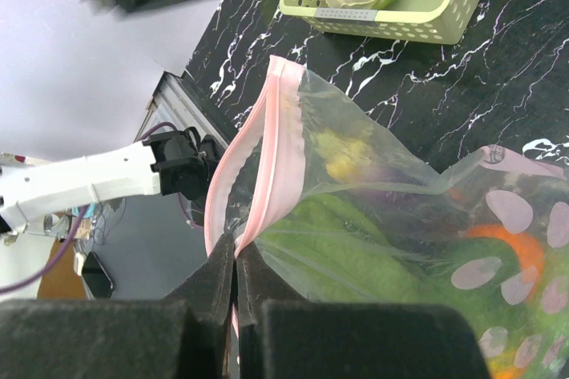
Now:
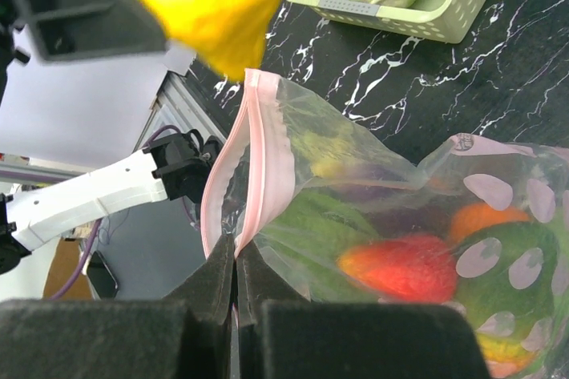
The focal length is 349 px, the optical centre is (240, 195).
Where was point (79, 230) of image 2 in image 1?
[74, 230]
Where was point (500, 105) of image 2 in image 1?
[488, 99]
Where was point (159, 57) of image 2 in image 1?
[155, 57]
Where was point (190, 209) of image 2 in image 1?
[186, 207]
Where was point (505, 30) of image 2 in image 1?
[491, 27]
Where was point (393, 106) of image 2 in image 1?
[385, 103]
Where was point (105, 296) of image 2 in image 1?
[100, 296]
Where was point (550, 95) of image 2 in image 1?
[534, 89]
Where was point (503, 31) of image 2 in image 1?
[490, 29]
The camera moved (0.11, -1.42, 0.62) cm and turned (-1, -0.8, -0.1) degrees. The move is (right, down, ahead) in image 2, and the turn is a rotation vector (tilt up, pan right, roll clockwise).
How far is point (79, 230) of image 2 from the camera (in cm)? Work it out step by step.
In image 1: (74, 230)
Lens distortion: small
Without the rotation = (74, 230) rotated by (1, 0.8, 0.1) degrees = (80, 223)
Parallax in y = 223 - 230 = -7 px, too small to triangulate
Estimated depth ≈ 88.5 cm
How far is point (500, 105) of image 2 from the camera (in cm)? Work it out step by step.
In image 1: (488, 99)
Lens distortion: small
Without the rotation = (488, 99) rotated by (1, 0.8, 0.1) degrees = (497, 92)
Parallax in y = 92 - 105 = -13 px
Pixels from centre = 92 - 195 = -103 px
Depth = (focal length · move down - pixels from centre · move ahead) / parallax = (349 · (-1.42) - (-103) · 0.62) / (-13) = (-495.58 - (-63.86)) / (-13) = -431.72 / (-13) = 33.2 cm
